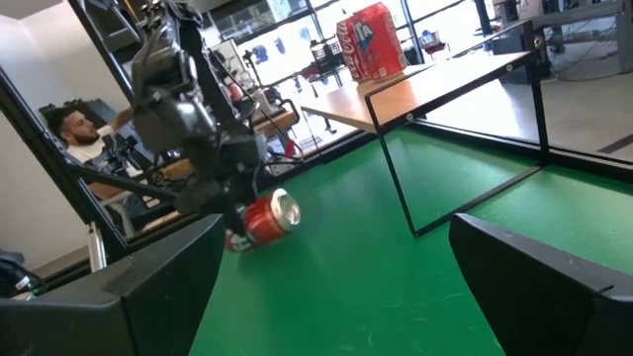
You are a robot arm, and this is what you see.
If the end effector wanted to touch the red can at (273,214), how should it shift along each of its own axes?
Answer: Left 2.9 inches; down 6.0 inches; forward 12.6 inches.
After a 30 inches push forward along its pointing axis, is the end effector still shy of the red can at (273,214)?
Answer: Nope.
